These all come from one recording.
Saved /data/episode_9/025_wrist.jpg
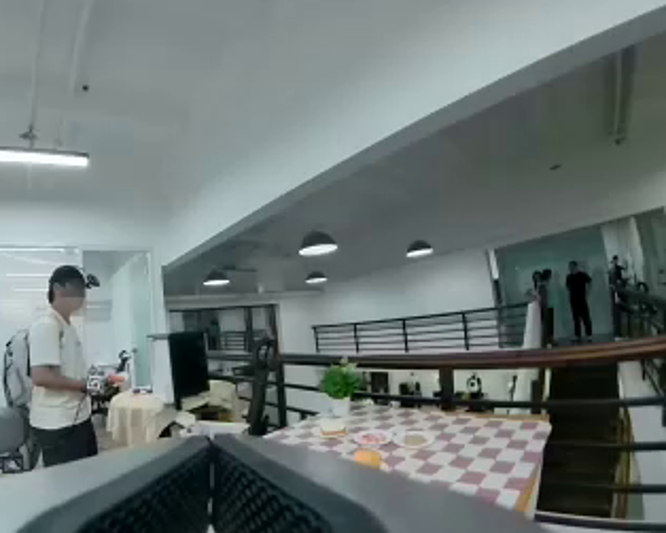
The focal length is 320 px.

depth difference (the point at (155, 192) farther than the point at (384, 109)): 204 centimeters
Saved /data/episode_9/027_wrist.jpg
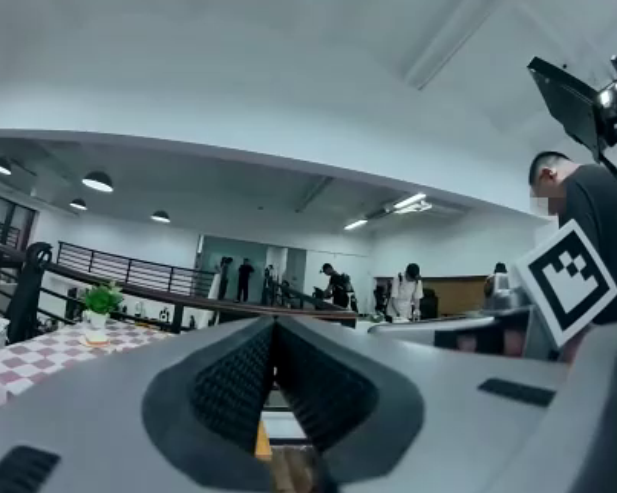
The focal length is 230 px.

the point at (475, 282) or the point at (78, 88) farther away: the point at (475, 282)
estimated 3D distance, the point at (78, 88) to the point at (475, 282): 691 centimeters
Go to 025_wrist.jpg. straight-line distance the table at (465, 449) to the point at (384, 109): 163 centimeters
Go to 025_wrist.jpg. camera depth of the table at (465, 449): 105 centimeters
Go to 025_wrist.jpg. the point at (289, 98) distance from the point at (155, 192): 258 centimeters
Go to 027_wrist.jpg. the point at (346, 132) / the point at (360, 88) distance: 63 centimeters
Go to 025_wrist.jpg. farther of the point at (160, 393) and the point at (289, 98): the point at (289, 98)
